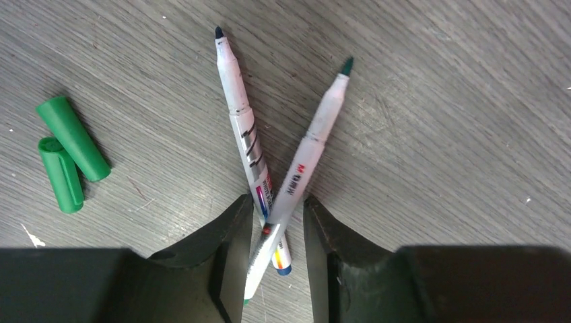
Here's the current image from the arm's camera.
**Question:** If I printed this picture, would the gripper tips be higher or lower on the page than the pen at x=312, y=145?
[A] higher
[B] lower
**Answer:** [B]

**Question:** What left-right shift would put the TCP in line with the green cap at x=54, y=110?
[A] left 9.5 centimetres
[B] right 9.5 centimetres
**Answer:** [A]

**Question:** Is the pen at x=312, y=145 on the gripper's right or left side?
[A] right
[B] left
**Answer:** [A]

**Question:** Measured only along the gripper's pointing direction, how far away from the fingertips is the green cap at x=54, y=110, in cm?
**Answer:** 1.6 centimetres

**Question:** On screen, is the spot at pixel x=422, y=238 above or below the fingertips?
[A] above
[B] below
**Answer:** [B]

